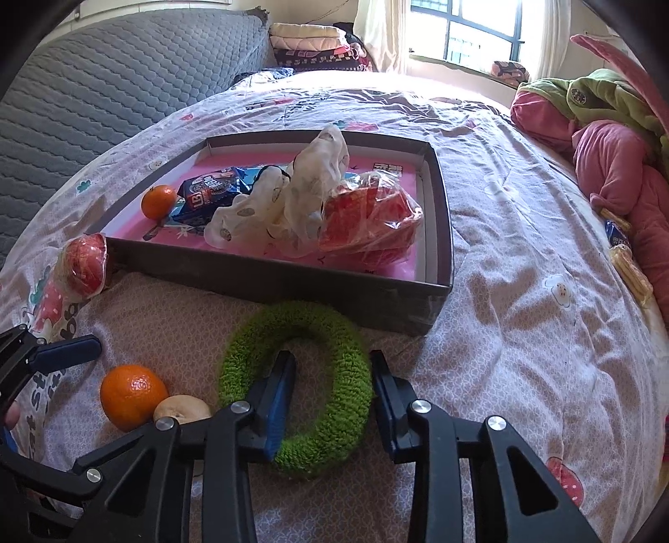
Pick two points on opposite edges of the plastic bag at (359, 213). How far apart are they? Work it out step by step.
Real span: about 4.5 cm
Endpoints: (324, 202), (416, 233)
Span in the image = sqrt((416 - 324)^2 + (233 - 202)^2) = 97 px
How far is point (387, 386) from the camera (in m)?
0.09
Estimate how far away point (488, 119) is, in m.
0.45
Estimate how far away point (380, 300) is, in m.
0.11
